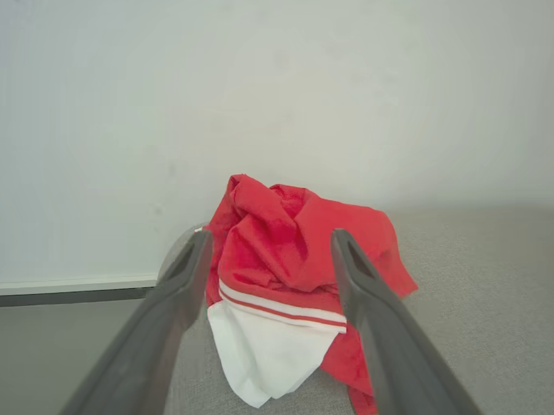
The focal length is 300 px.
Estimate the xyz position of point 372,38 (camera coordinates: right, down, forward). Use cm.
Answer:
(14.4, -25.3, 45.6)

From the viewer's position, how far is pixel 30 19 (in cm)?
39.2

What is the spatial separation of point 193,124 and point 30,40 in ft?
0.770

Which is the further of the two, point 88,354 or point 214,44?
point 88,354

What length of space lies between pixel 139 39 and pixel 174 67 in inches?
2.14

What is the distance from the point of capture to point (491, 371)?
256 millimetres

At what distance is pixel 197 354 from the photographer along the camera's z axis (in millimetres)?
286

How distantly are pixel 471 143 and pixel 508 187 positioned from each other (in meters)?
0.183

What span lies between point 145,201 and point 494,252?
584 mm

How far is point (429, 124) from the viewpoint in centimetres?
54.5

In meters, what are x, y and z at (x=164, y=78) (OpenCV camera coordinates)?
(-0.166, -0.191, 0.454)

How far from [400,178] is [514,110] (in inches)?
9.32

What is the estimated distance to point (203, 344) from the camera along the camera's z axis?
293 mm

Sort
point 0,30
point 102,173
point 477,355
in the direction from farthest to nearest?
point 102,173 → point 0,30 → point 477,355

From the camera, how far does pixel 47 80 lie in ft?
1.425

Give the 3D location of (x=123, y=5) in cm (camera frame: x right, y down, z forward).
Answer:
(-19.9, -26.3, 39.9)

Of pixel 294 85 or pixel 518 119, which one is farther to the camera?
pixel 518 119

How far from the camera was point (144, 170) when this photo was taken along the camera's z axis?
530 millimetres

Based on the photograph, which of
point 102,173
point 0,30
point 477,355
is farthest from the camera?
point 102,173

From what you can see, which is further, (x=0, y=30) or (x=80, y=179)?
(x=80, y=179)

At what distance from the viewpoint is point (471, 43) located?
47.2 cm

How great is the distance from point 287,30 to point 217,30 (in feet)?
0.322

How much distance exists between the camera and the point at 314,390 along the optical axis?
0.239 meters
